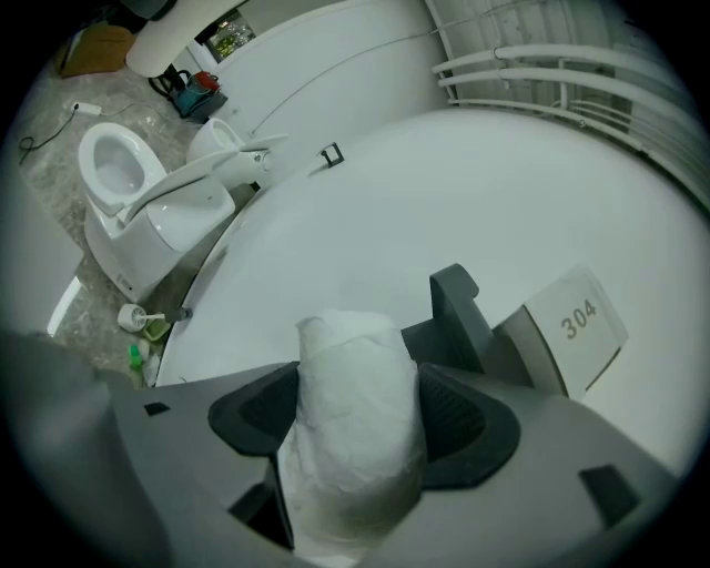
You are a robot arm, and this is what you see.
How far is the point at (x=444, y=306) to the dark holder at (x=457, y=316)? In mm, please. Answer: Close to 26 mm.
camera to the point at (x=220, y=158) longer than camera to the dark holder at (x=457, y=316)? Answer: yes
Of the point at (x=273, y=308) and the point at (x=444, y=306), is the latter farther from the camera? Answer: no
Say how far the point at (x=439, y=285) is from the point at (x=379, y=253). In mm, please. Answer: Around 182 mm, point to point.
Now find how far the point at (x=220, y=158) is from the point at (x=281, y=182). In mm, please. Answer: About 553 mm.
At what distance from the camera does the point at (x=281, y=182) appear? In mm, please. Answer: The depth is 1300 mm.
